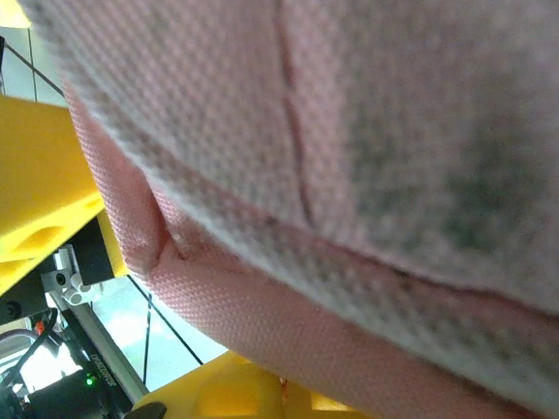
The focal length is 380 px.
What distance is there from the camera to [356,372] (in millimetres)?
65

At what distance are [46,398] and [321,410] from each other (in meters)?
0.388

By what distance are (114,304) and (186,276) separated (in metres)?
0.282

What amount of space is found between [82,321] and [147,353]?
16.0 cm

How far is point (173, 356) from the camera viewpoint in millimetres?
261

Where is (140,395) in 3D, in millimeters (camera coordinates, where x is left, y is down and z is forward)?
(125, 168, 337)

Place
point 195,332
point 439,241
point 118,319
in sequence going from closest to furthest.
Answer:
point 439,241 → point 195,332 → point 118,319

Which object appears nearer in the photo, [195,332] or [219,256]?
[219,256]

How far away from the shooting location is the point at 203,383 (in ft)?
0.227

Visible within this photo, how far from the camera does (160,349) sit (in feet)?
0.900

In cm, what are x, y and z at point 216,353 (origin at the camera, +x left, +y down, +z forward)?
(3.7, 8.4, 21.8)

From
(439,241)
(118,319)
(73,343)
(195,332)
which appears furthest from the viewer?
(73,343)

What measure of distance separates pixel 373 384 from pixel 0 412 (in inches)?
15.45

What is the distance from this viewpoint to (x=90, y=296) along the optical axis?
0.325 metres

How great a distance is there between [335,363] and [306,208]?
0.028 m

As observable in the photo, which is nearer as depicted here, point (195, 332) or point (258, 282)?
point (258, 282)

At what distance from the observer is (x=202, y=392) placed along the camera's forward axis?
0.219 ft

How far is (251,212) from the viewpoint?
0.211ft

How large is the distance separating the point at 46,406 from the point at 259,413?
15.01 inches

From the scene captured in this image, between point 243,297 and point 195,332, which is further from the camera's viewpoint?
point 195,332

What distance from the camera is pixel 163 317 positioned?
259 mm

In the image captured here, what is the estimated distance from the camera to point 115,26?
6.3 cm

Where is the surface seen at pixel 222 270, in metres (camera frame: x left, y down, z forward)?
(0.011, 0.012, 0.072)
